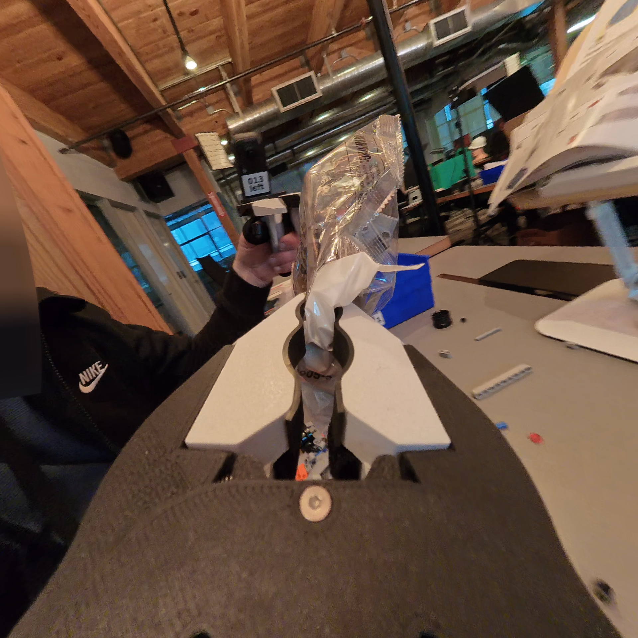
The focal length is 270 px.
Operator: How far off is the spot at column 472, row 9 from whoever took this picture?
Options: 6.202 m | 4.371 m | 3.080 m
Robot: 4.371 m
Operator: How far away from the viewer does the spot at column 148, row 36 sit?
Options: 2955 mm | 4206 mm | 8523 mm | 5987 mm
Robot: 2955 mm
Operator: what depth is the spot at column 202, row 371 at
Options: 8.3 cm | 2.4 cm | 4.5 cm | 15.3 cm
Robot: 8.3 cm
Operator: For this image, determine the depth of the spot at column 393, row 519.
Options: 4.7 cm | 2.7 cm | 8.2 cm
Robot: 4.7 cm
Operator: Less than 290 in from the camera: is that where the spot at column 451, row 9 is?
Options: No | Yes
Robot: Yes
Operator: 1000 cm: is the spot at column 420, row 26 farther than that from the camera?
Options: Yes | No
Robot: No
